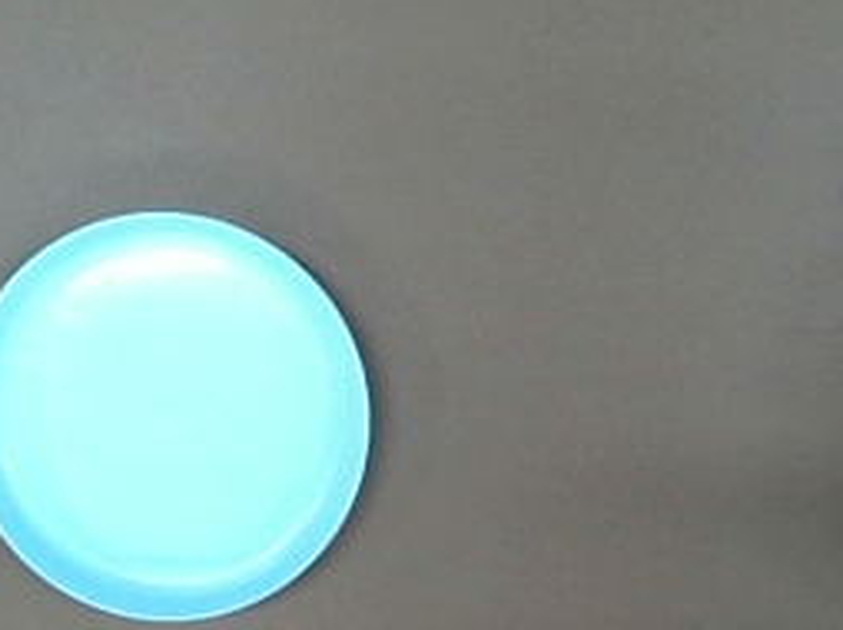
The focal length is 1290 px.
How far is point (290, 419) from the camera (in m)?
0.593
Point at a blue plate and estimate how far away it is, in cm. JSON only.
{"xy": [160, 396], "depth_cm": 59.4}
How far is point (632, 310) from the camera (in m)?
0.588
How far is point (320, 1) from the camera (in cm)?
56.8
